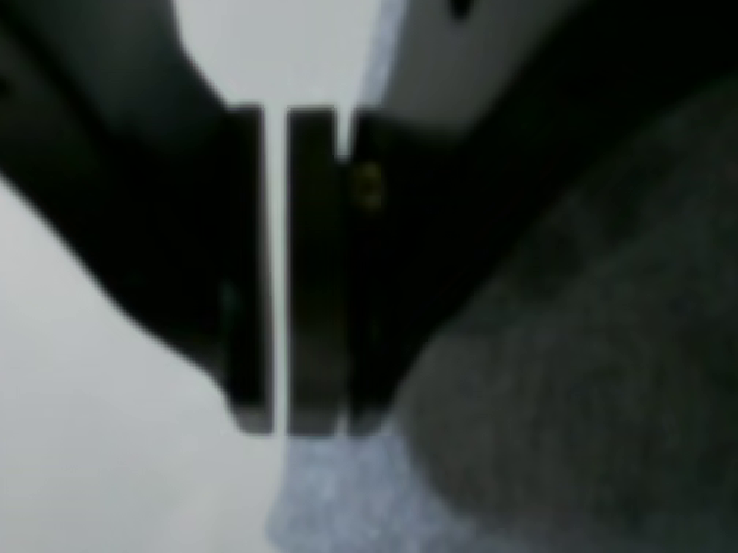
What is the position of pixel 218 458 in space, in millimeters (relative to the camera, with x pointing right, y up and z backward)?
(-43, -53, -222)

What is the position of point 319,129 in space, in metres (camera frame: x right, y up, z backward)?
(-0.006, 0.018, -0.098)

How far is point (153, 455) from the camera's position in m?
0.219

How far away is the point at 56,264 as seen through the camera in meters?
0.202

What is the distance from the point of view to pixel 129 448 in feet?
0.714

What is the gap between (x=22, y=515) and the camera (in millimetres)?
218

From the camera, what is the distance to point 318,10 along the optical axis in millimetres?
200

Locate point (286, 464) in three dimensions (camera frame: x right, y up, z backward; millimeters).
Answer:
(-24, -55, -224)

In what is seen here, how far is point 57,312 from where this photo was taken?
8.11 inches

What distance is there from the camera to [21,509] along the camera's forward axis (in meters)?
0.217

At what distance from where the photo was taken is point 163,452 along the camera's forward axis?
8.63 inches

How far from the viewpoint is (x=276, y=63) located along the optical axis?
0.201 m
